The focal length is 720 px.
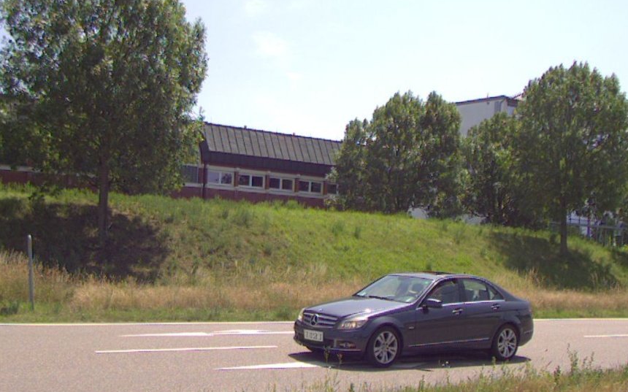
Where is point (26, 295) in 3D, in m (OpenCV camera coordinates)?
(-6.77, 2.21, 16.15)

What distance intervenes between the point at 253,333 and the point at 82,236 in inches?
578

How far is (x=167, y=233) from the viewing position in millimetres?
28517

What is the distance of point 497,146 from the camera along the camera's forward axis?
44.2m

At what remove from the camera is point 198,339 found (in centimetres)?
1202

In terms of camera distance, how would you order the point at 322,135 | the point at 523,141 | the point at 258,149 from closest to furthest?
the point at 523,141
the point at 258,149
the point at 322,135

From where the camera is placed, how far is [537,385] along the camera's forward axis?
756 centimetres

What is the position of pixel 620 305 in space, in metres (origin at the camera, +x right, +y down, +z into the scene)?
(10.68, 3.78, 26.56)

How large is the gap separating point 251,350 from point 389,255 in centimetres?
2223

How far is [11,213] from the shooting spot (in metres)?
25.7

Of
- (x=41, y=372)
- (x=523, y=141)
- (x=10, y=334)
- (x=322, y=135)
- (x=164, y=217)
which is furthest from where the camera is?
(x=322, y=135)

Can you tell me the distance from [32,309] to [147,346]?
5.33m

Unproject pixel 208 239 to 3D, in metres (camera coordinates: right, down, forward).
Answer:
(-4.28, 1.69, 28.78)

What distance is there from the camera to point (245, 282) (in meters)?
19.5

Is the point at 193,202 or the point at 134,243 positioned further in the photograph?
the point at 193,202

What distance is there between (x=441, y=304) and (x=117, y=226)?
18.4m

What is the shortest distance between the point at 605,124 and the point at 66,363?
123ft

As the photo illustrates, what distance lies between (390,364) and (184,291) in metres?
8.54

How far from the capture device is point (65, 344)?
1042cm

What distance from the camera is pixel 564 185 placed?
40.9 m

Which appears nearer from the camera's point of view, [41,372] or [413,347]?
[41,372]

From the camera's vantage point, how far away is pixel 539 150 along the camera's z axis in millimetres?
41122

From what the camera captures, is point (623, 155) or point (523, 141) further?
point (623, 155)
